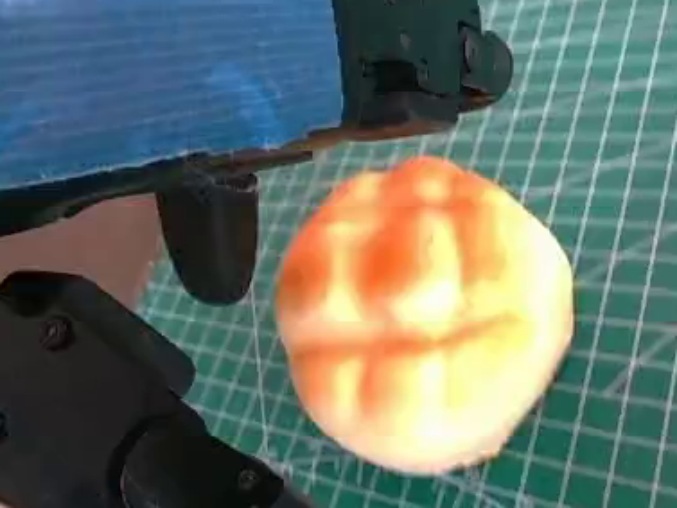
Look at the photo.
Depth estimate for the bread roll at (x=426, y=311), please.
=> 155 mm
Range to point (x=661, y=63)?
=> 213 mm
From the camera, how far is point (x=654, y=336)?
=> 174 mm
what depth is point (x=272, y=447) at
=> 206 mm
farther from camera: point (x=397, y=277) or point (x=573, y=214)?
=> point (x=573, y=214)
